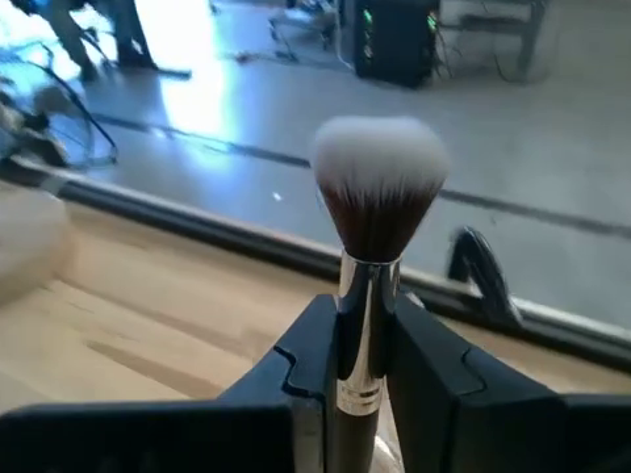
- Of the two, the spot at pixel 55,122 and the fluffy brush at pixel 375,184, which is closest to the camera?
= fluffy brush at pixel 375,184
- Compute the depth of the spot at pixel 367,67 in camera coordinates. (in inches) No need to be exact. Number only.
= 109
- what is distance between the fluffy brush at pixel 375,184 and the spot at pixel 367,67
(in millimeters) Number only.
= 2910
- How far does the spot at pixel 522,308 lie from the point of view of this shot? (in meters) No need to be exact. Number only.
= 0.33
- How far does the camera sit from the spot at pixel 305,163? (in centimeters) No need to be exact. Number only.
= 212
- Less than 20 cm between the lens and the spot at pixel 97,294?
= No.
